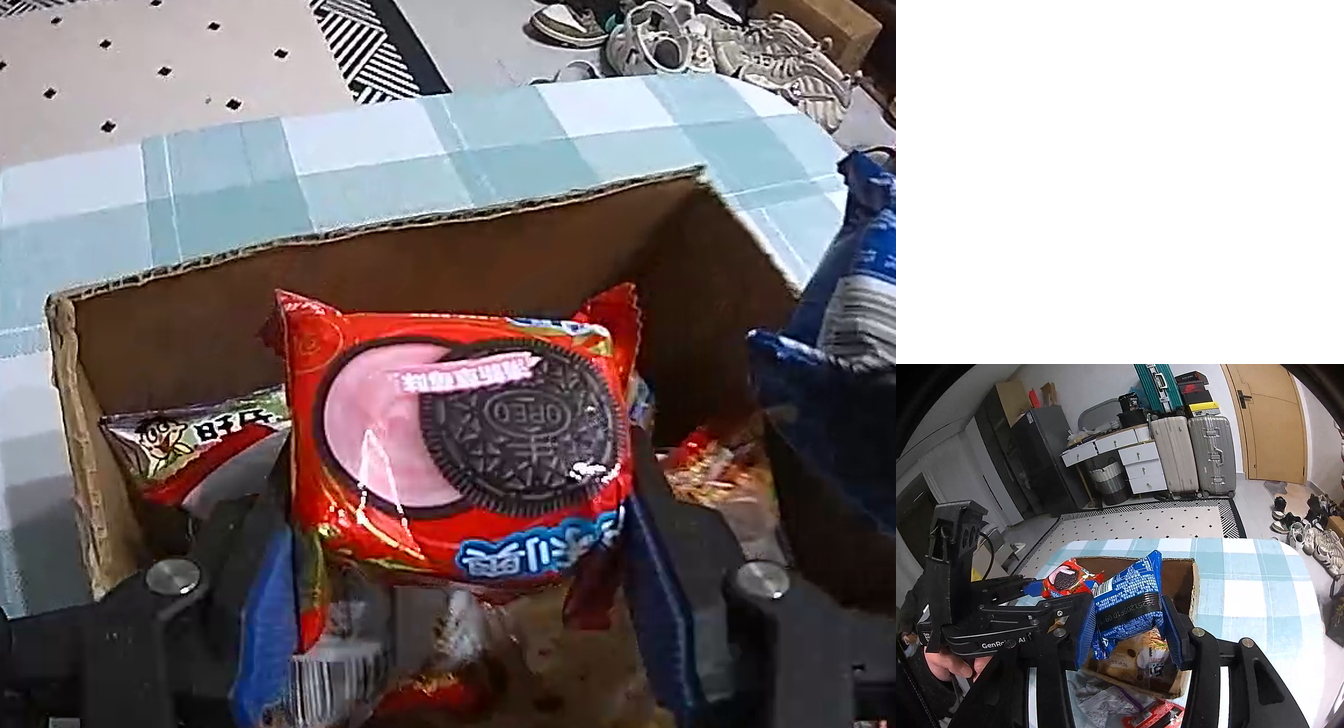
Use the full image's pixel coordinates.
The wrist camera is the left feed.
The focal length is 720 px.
(1) I need the depth offset of the open cardboard box @ (x=370, y=271) relative to the red Oreo packet @ (x=465, y=445), please. [centimeters] Round it.
Solution: approximately 12 centimetres
(2) how much farther is the surface at (x=143, y=30) compared to the surface at (x=836, y=686)
[centimeters] Round it.
Solution: approximately 122 centimetres
(3) Depth of the surface at (x=304, y=401) from the viewer? [centimeters] Round it.
Solution: approximately 10 centimetres
(4) Tell me the distance from the camera to the surface at (x=726, y=222). [centimeters] Round it.
Solution: approximately 26 centimetres
(5) How far does the camera sit from the surface at (x=141, y=128)? [centimeters] Round it.
Solution: approximately 115 centimetres
(6) What is the direct line distance between the surface at (x=141, y=128) and the red Oreo packet @ (x=465, y=445)? [centimeters] Round it.
Solution: approximately 125 centimetres
